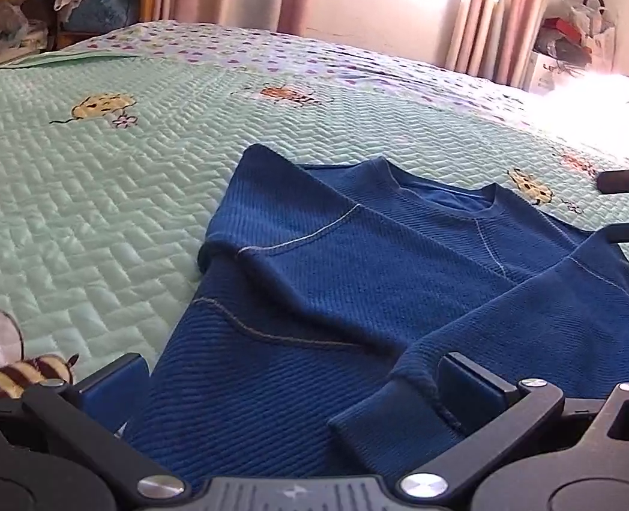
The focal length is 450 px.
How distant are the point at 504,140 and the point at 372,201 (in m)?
0.49

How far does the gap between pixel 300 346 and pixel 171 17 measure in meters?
2.27

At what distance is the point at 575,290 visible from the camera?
32.1 centimetres

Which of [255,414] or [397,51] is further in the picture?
[397,51]

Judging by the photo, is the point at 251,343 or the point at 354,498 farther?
the point at 251,343

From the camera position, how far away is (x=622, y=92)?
1262 millimetres

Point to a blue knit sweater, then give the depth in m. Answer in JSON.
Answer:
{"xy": [349, 268], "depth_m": 0.301}

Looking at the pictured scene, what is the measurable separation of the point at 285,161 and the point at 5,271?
0.25 meters

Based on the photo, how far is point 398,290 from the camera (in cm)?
28.7

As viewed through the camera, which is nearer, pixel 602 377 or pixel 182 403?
pixel 182 403

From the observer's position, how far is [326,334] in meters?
0.24

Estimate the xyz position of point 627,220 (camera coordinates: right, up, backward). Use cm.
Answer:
(47.5, 5.1, -55.8)

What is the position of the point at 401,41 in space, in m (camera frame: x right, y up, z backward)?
(0.501, 1.203, -2.303)

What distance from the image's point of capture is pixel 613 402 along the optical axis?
7.9cm

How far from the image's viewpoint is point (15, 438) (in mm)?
78

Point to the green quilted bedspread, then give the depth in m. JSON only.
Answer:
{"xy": [18, 196], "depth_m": 0.313}

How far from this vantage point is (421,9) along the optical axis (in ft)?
7.27

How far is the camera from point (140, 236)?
0.985ft

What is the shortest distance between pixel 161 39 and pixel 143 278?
1039mm

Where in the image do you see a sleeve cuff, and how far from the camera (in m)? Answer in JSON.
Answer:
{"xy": [385, 418], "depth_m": 0.193}
